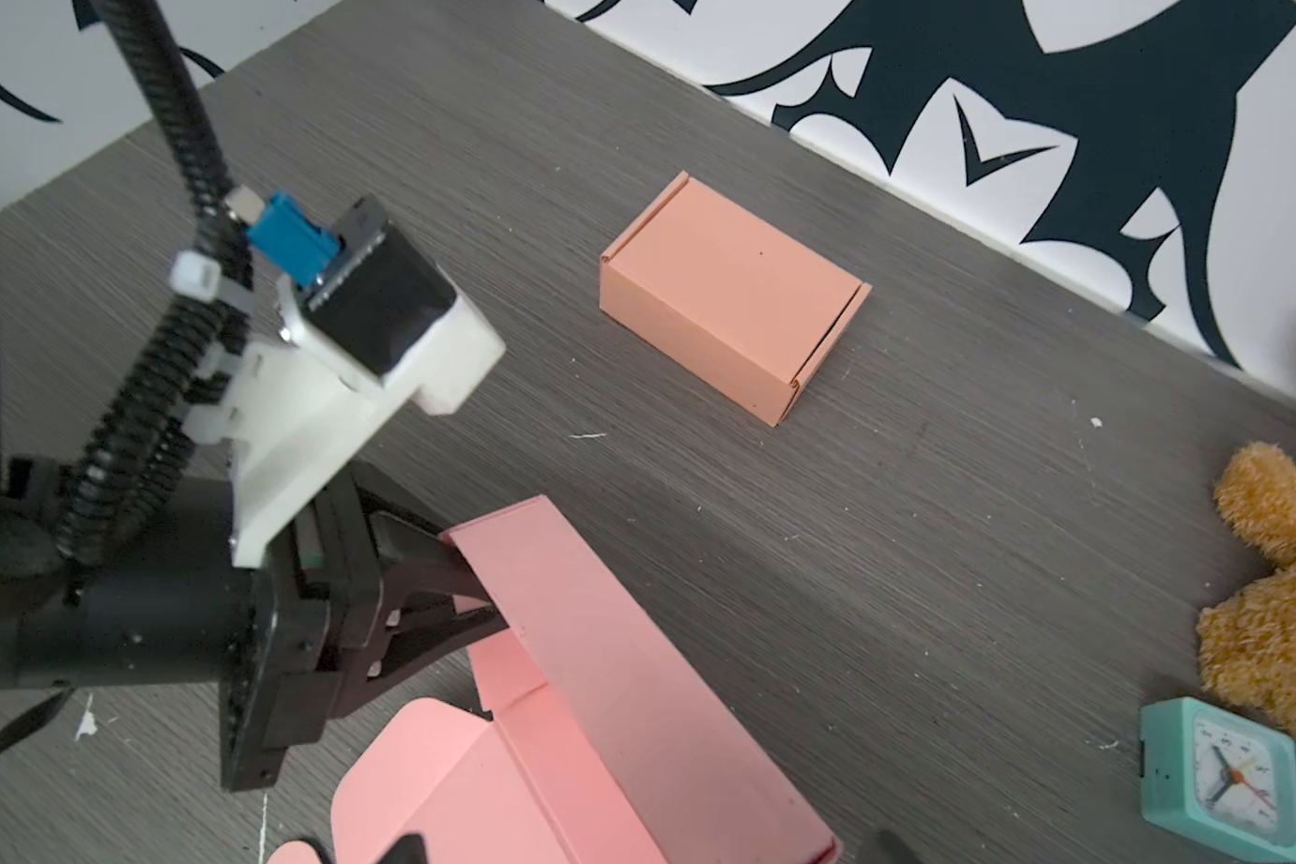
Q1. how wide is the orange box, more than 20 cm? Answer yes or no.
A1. no

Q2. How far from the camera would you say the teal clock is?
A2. From the viewpoint of this photo, the teal clock is 32.1 cm away.

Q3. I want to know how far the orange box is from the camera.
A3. Along the camera's viewing axis, the orange box is 40.8 cm out.

